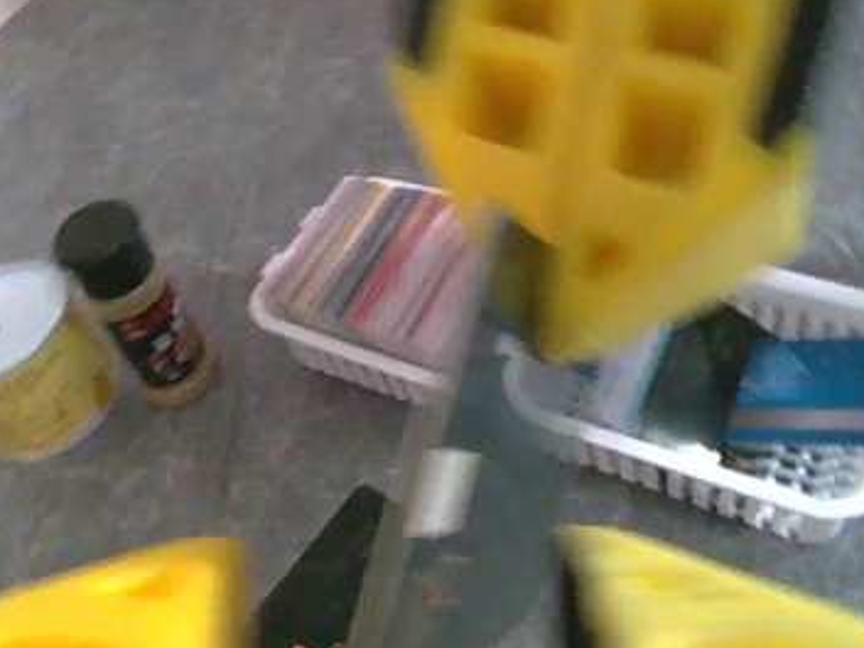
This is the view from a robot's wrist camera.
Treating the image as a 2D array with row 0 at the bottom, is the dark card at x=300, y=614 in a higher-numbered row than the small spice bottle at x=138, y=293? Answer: no
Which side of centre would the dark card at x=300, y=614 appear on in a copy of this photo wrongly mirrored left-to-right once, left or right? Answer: right
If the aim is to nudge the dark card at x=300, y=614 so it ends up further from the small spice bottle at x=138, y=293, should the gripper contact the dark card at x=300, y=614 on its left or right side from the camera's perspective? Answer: left
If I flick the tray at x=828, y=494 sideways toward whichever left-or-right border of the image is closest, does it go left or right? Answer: right
